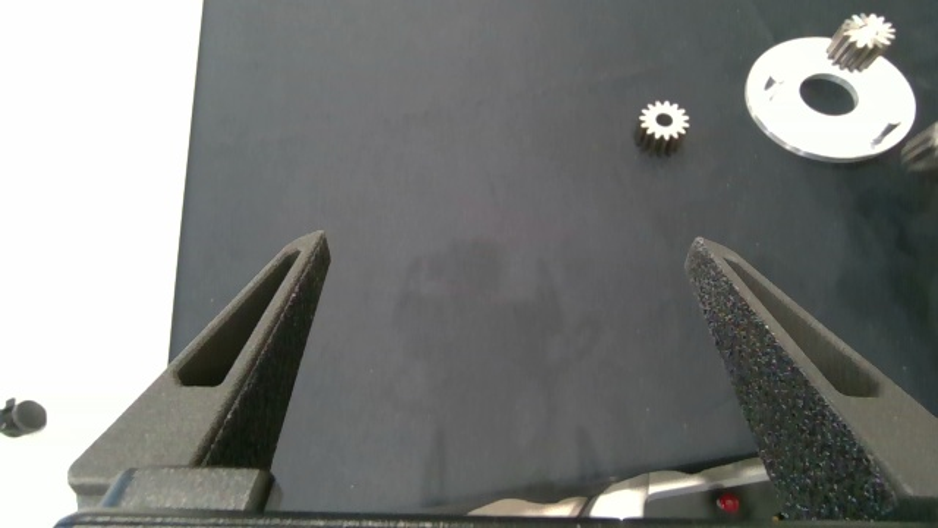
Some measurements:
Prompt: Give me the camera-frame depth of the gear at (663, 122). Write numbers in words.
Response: Seventeen inches

